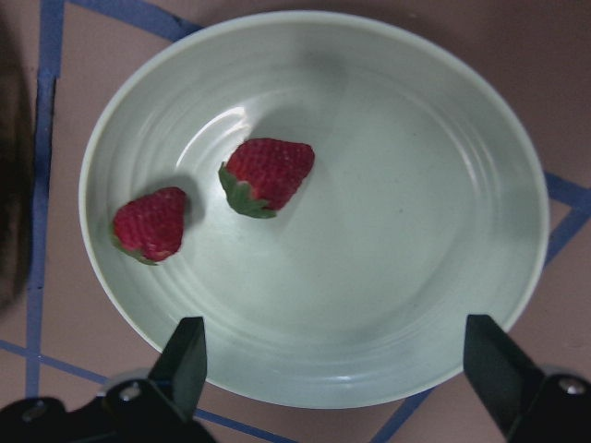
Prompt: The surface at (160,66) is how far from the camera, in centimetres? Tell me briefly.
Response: Around 15.3 centimetres.

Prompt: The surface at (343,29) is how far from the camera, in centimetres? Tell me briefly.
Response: Around 14.1 centimetres.

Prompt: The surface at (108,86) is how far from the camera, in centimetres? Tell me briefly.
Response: Around 18.5 centimetres.

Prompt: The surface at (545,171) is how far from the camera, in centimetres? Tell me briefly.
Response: Around 18.0 centimetres.

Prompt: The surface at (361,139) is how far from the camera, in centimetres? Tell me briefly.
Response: Around 17.7 centimetres.

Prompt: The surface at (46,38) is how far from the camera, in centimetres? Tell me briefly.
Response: Around 17.8 centimetres.

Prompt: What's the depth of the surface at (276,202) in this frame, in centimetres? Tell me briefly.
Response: The depth is 16.9 centimetres.

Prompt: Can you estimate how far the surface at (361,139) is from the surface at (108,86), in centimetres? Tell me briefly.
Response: About 11.1 centimetres.

